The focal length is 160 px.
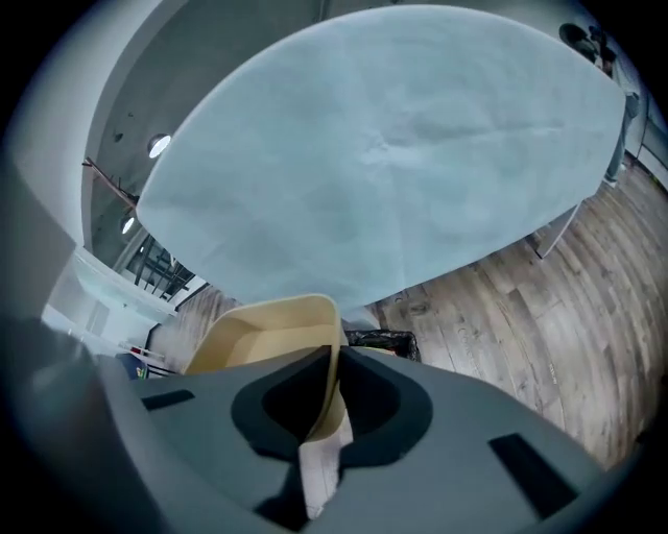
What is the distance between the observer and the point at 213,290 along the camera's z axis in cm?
165.8

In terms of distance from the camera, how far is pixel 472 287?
527mm

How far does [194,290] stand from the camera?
1869 mm

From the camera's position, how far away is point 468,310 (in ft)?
1.636

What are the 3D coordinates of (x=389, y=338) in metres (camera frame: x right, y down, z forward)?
(0.137, 0.177, 0.381)

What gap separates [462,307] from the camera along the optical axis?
51.4 centimetres

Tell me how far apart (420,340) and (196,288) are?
105.84 inches

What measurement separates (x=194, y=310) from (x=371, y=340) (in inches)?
97.26

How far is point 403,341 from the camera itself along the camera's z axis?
37.9 cm

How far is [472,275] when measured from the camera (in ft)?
1.788

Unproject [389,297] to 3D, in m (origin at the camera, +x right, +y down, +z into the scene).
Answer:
(0.235, 0.123, 0.679)

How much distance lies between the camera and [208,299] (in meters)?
1.617

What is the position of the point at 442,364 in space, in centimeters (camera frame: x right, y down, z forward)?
(37.8, 34.0, 45.8)

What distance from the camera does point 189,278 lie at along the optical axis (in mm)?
2007

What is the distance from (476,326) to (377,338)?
1.367 feet
